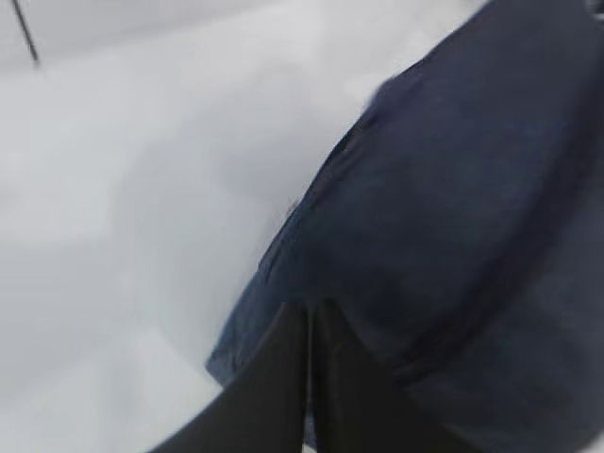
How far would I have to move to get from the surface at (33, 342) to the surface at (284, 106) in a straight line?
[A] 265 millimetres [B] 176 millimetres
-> [A]
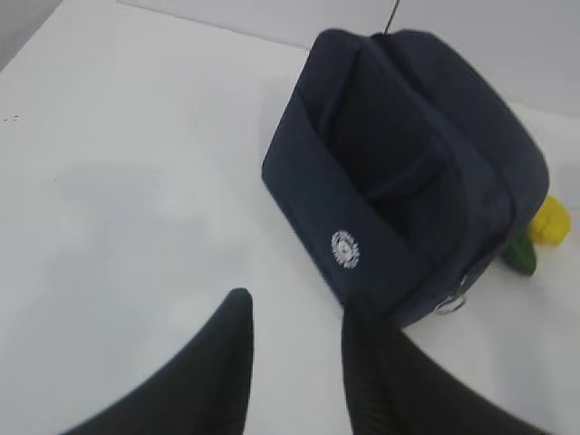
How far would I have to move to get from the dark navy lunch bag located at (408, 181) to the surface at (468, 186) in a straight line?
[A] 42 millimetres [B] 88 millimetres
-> [A]
